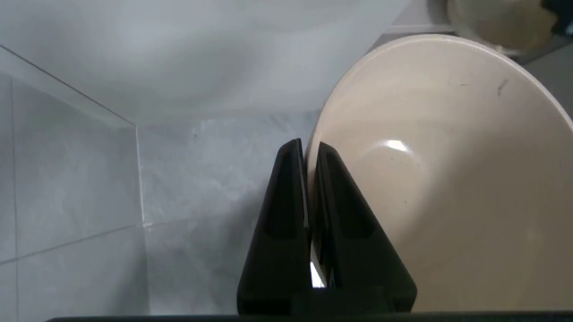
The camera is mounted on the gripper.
Operator: Which object, pixel <473, 196> or pixel <19, 252>, has more distance to the camera?
Robot: Pixel <19, 252>.
Operator: How far does pixel <470, 116> lie from the point of view of this shot in cm?
Robot: 15.2 centimetres.
Operator: How far off is pixel <19, 252> from pixel <228, 98> in cm?
Robot: 33.1 centimetres.
Operator: Which one is closer to the lens, pixel <419, 149> or pixel <228, 98>, in this image?
Robot: Pixel <419, 149>.
Operator: Where along the depth axis is pixel <117, 123>, counting from the camera in cm?
Robot: 55.3 centimetres.
